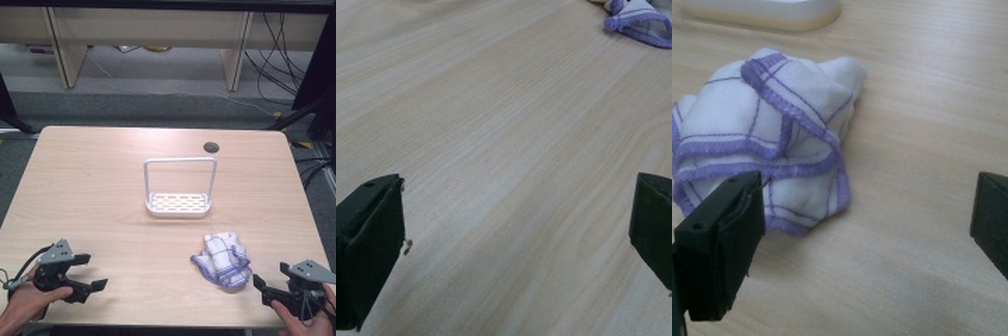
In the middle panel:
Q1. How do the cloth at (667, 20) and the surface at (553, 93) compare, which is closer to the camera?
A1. The surface at (553, 93)

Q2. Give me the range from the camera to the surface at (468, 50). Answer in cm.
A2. 20.1 cm

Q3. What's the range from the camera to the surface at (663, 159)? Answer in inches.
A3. 7.3 in

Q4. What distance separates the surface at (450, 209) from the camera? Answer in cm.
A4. 13.5 cm

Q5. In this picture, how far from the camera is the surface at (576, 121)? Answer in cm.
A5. 18.7 cm

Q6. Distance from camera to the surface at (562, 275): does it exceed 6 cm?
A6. Yes

